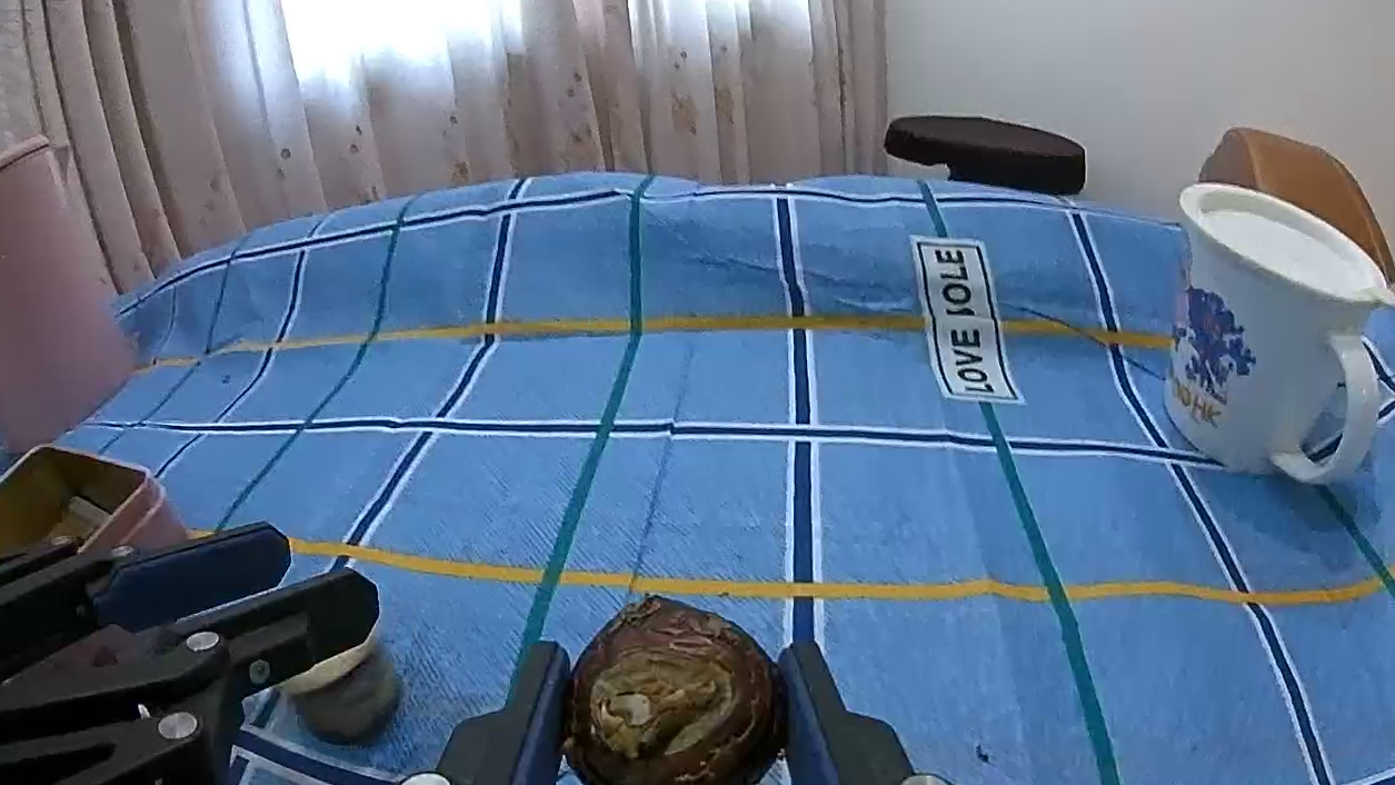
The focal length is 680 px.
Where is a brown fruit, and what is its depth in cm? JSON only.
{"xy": [675, 699], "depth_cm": 10.1}
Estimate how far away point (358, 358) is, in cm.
34.1
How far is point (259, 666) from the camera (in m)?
0.112
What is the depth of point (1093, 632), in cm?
16.1
